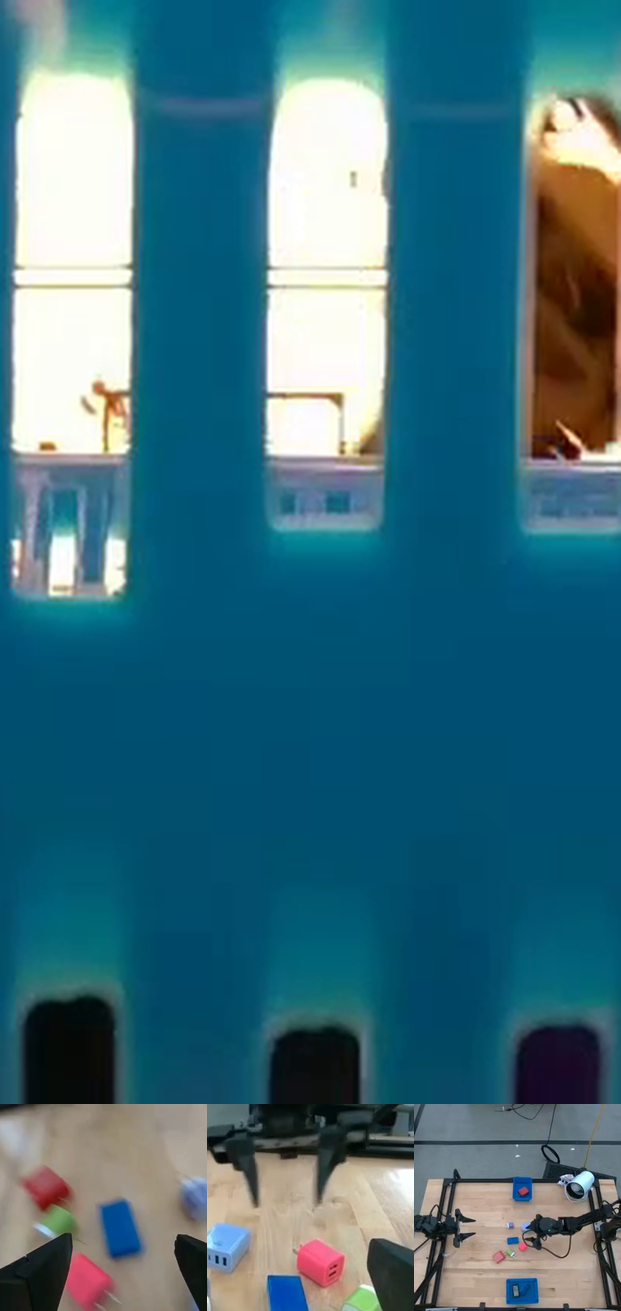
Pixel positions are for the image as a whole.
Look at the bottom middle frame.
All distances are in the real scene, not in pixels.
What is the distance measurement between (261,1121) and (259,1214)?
0.168 m

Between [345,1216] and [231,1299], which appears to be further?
[345,1216]

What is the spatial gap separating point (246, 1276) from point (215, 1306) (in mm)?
56

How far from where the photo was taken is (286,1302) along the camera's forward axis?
0.334 metres

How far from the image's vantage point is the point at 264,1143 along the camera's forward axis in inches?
15.15

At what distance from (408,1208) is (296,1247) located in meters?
0.216

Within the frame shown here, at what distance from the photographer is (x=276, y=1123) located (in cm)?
37.6

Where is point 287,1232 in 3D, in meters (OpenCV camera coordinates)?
(-0.033, 0.034, 0.474)

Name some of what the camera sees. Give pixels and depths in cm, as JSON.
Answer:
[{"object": "pale blue charger-looking cube", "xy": [224, 1248], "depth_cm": 37.8}]

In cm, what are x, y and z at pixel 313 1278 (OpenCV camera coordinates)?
(0.1, 7.7, 38.6)

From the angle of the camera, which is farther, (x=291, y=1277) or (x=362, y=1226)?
(x=362, y=1226)

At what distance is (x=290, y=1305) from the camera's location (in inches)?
13.03

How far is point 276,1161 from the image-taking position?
27.93 inches

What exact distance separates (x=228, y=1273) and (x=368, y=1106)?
726 mm

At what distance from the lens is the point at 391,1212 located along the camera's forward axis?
0.559m

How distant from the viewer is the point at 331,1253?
387 mm

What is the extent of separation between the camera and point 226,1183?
591 millimetres

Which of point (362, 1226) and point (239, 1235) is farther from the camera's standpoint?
point (362, 1226)
